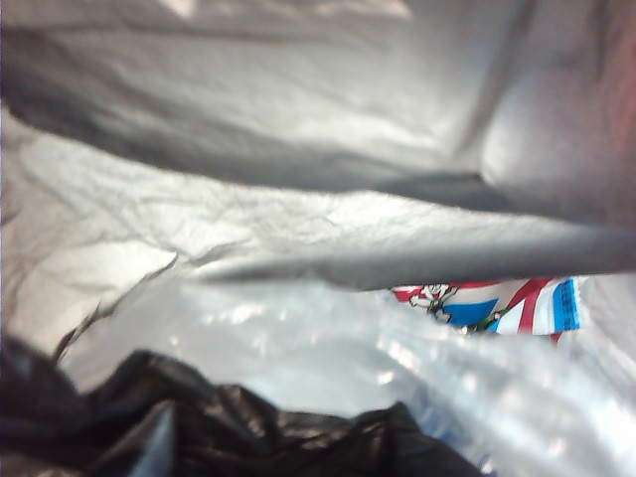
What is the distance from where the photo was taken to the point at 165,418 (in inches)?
3.54

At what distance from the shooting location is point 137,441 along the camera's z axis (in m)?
0.08
